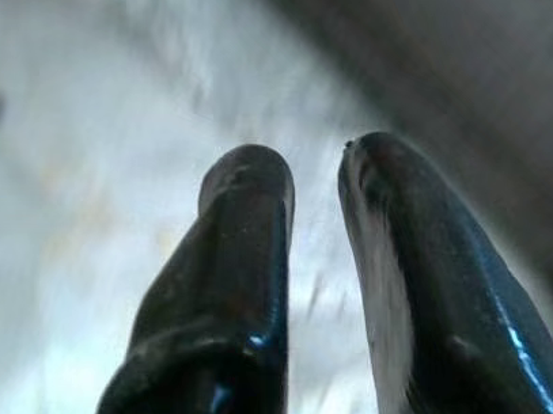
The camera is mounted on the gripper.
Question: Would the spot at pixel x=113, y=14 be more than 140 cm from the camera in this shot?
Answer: no

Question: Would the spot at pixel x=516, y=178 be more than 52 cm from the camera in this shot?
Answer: yes

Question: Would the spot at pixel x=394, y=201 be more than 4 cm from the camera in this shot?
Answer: yes

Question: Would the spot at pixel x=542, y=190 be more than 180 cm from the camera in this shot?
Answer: no

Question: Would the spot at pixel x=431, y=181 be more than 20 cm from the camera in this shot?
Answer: no

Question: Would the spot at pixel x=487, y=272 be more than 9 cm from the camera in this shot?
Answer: no

